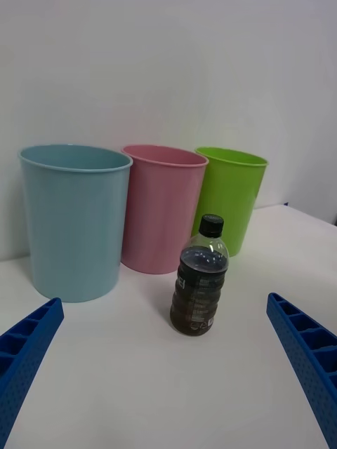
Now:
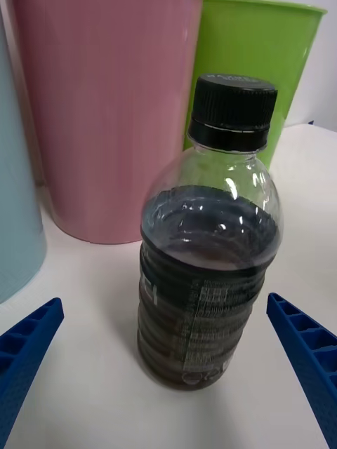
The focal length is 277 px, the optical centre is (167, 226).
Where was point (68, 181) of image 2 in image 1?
[136, 238]
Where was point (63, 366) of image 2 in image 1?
[136, 322]
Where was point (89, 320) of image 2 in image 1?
[145, 306]
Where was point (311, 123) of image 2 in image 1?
[286, 204]
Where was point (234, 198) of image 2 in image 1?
[212, 251]
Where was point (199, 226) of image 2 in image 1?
[200, 259]
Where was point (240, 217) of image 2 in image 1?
[213, 257]
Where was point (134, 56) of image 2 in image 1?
[177, 190]
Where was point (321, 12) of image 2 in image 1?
[265, 165]
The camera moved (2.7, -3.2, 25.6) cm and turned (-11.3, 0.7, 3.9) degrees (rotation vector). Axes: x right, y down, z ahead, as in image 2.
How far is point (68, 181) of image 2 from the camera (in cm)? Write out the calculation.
In image 1: (136, 238)
Lens distortion: small
With the camera's turn undone = (136, 238) rotated by (11.3, -0.7, -3.9) degrees = (131, 185)
Parallax in x = 131 − 68 = 63 px
Pixels from centre = 131 − 167 = -36 px
Depth = (focal length × move right − pixels from centre × move ahead) / parallax = (277 × 2.7 − (-36) × 25.6) / 63 = (747.9 − (-921.6)) / 63 = 1669.5 / 63 = 26.5 cm
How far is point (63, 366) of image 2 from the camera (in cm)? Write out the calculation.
In image 1: (136, 322)
Lens distortion: small
With the camera's turn undone = (136, 322) rotated by (11.3, -0.7, -3.9) degrees = (139, 266)
Parallax in y = 266 − 366 = -100 px
Pixels from centre = 266 − 226 = 40 px
Depth = (focal length × move down − pixels from centre × move ahead) / parallax = (277 × (-3.2) − 40 × 25.6) / (-100) = (-886.4 − 1024) / (-100) = -1910.4 / (-100) = 19.1 cm
